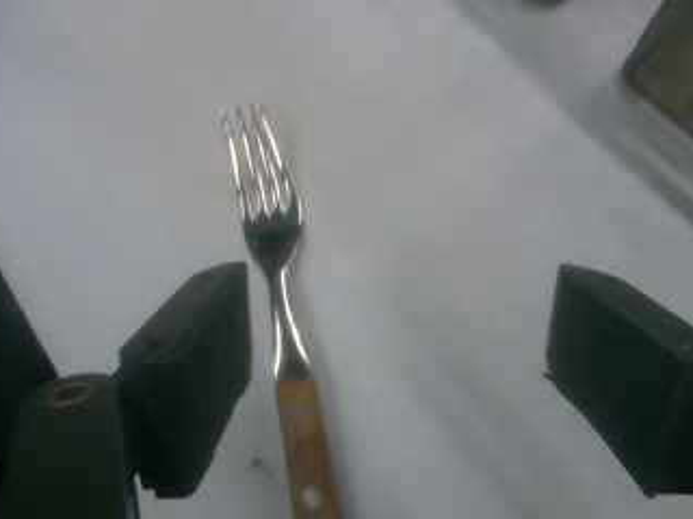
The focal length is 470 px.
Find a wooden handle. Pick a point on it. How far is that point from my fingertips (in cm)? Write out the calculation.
Where the fingertips would meet: pixel (394, 287), depth ≈ 11.2 cm
Wooden handle: pixel (310, 476), depth ≈ 15.0 cm
Ahead = object depth − fingertip depth = 15.0 − 11.2 = 3.8 cm
Right of the fingertips ≈ -2.3 cm
Down from the fingertips ≈ 6.3 cm
Total distance = √(ahead² + right² + down²) = √(3.8² + (-2.3)² + 6.3²) = 7.7 cm
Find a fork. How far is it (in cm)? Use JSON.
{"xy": [267, 189], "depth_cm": 19.1}
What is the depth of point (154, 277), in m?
0.187
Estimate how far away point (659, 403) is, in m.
0.068
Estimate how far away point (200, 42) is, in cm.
21.4
